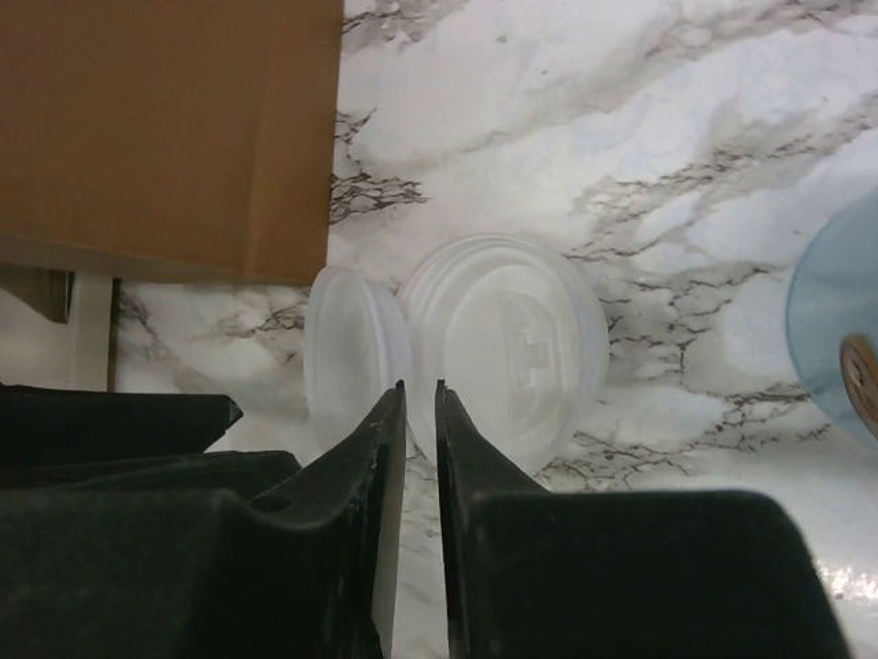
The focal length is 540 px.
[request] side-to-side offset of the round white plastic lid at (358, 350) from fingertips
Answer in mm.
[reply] Left 29 mm
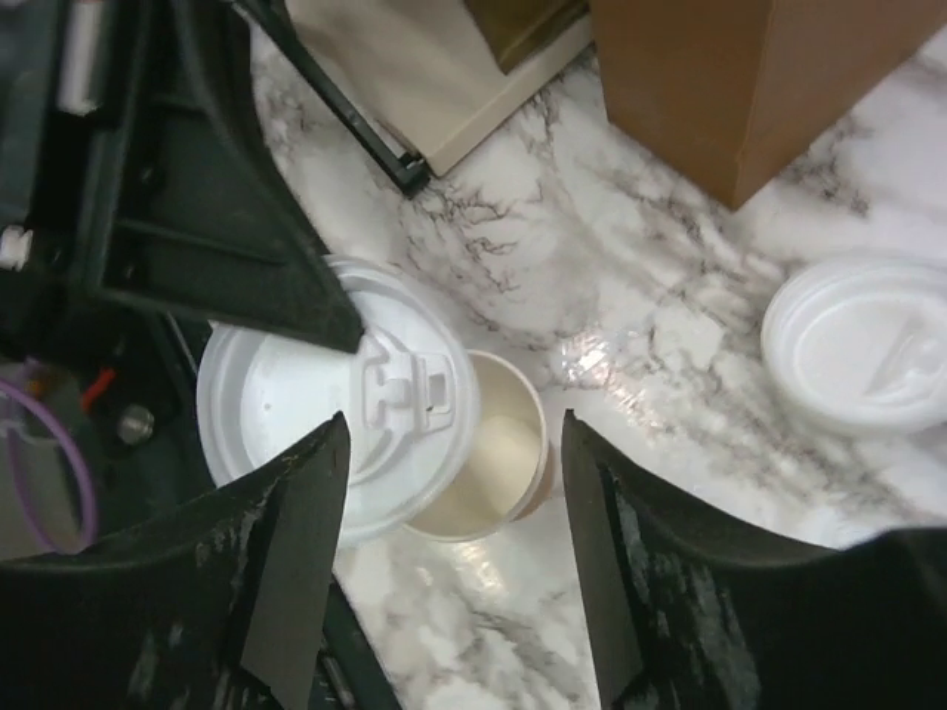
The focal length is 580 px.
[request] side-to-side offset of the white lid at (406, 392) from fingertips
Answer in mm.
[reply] Left 17 mm
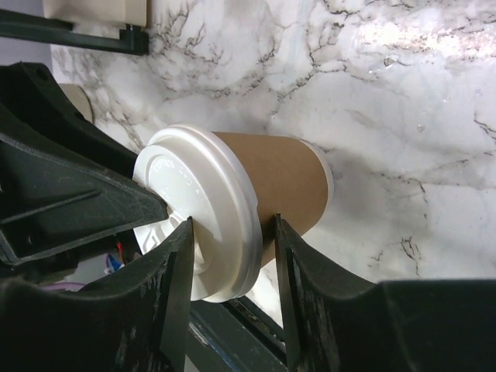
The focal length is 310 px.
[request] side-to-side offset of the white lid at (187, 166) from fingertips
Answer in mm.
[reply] Left 20 mm
